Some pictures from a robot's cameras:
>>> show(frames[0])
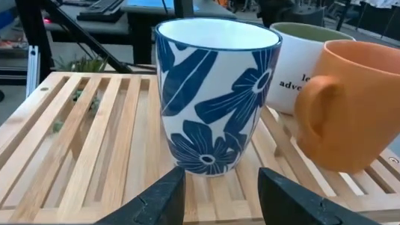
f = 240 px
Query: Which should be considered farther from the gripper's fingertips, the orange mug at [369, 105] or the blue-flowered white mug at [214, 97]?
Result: the orange mug
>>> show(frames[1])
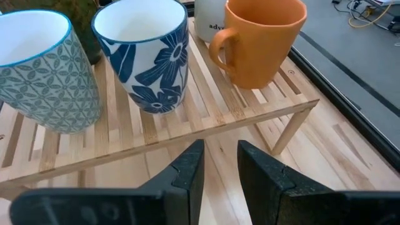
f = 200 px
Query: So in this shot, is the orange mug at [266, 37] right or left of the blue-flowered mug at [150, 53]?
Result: right
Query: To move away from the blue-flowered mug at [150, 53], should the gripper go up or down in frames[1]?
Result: down
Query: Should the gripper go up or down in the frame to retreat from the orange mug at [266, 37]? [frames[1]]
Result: down
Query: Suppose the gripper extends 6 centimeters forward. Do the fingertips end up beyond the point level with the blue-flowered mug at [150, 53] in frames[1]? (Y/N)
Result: N
